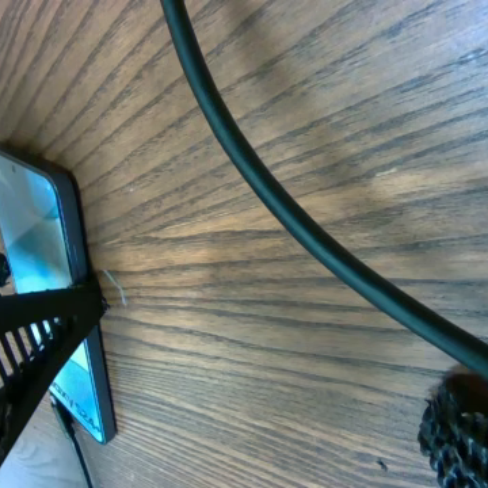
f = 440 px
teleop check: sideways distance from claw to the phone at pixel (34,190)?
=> 8.0 centimeters to the left
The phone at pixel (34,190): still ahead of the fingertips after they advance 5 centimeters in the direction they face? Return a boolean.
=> true
